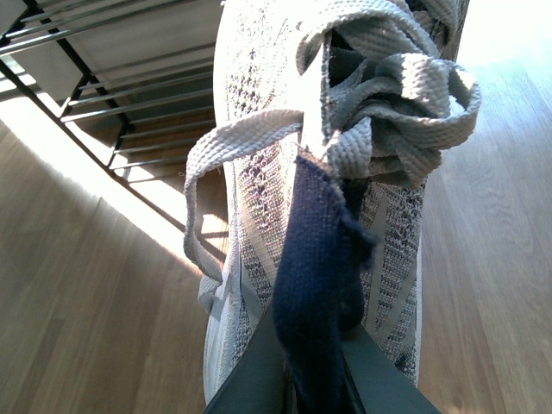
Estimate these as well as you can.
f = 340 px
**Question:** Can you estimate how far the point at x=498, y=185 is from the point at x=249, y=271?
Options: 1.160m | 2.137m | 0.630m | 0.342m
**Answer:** 0.630m

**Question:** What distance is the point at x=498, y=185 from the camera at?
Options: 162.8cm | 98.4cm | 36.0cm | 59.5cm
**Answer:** 59.5cm

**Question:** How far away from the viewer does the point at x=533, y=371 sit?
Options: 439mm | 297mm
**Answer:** 439mm

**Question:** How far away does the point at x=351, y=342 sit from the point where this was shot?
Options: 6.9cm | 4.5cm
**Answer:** 6.9cm

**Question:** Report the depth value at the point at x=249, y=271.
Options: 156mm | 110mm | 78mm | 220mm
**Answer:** 110mm

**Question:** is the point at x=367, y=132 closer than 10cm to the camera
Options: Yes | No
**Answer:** Yes

